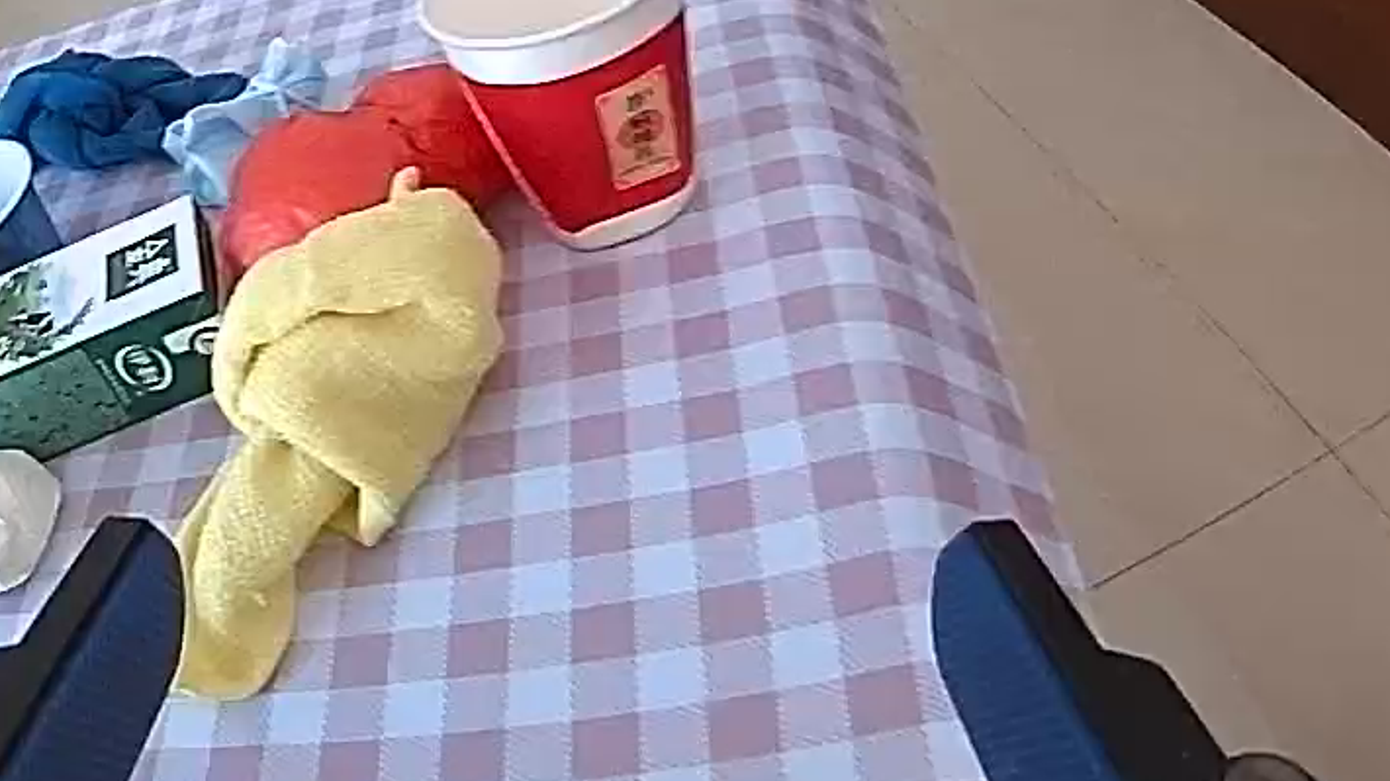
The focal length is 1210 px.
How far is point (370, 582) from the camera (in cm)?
28.3
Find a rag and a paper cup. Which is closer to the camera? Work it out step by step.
Rag: pixel (361, 345), depth ≈ 28.8 cm
Paper cup: pixel (556, 26), depth ≈ 32.4 cm
Depths: 28.8 < 32.4
Closer: rag
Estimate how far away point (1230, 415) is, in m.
0.747
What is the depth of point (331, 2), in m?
0.535
